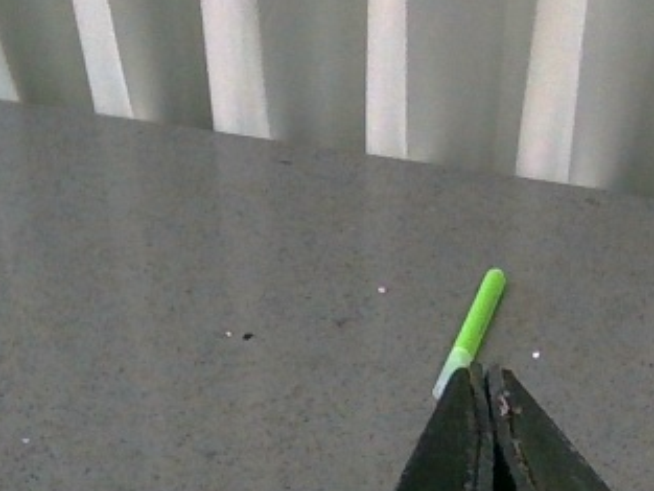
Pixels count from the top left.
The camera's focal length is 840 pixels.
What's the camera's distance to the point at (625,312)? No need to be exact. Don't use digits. fifty-seven centimetres
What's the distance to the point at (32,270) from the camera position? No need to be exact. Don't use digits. sixty-two centimetres
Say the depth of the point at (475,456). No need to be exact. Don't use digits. eight centimetres
